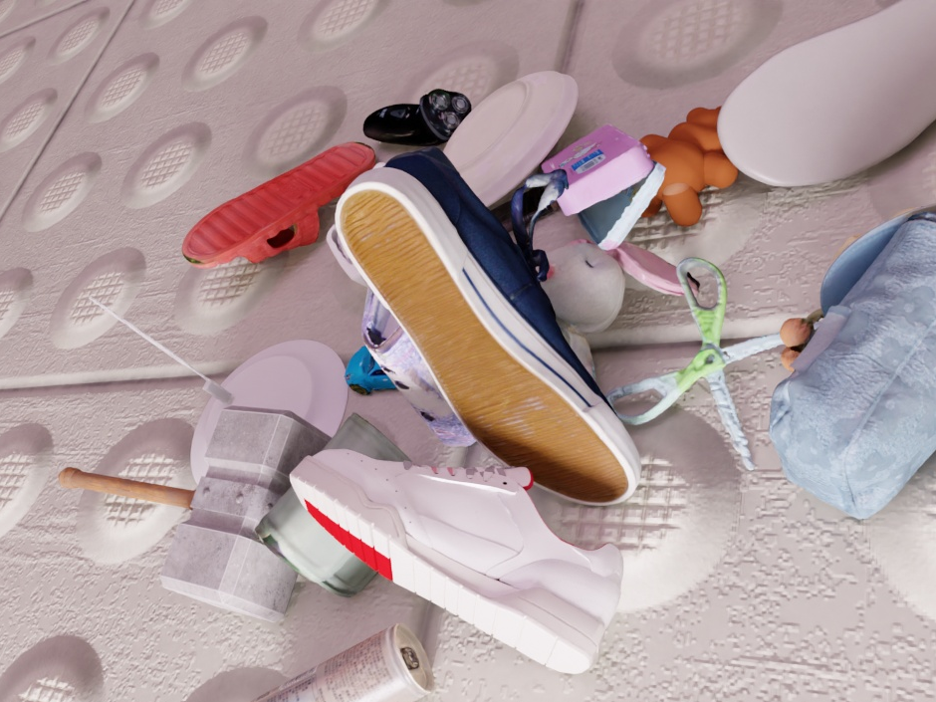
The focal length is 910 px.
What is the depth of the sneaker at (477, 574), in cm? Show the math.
Edges: (301, 460), (606, 631)
True span across the line of sight ~ 24.3 cm
Span in pixels = sqrt((606 - 301)**2 + (631 - 460)**2) = 350 px
Depth = focal length * true span / span in pixels = 910 * 24.3 / 350 = 63.2 cm
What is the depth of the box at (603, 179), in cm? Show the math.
Edges: (543, 162), (624, 242)
True span across the line of sight ~ 9.3 cm
Span in pixels = sqrt((624 - 543)**2 + (242 - 162)**2) = 114 px
Depth = focal length * true span / span in pixels = 910 * 9.3 / 114 = 74.2 cm
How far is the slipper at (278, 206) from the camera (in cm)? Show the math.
Edges: (185, 259), (376, 162)
True span across the line of sight ~ 24.5 cm
Span in pixels = sqrt((376 - 185)**2 + (259 - 162)**2) = 214 px
Depth = focal length * true span / span in pixels = 910 * 24.5 / 214 = 104.2 cm
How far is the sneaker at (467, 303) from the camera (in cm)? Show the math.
Edges: (372, 168), (609, 504)
True span across the line of sight ~ 29.3 cm
Span in pixels = sqrt((609 - 372)**2 + (504 - 168)**2) = 411 px
Depth = focal length * true span / span in pixels = 910 * 29.3 / 411 = 64.9 cm
